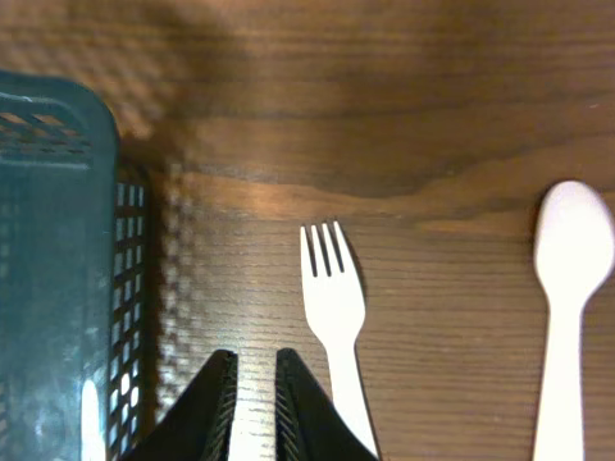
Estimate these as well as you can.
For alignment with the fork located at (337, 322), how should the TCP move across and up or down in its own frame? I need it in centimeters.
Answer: right by 3.8, then down by 4.7
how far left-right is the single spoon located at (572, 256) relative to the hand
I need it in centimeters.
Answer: right by 14.1
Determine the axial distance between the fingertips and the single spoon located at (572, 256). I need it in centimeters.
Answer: 9.1
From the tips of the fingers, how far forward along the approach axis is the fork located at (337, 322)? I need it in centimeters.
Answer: 8.5
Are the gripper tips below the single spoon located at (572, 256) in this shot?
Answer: yes
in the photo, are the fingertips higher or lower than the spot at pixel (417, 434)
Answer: higher
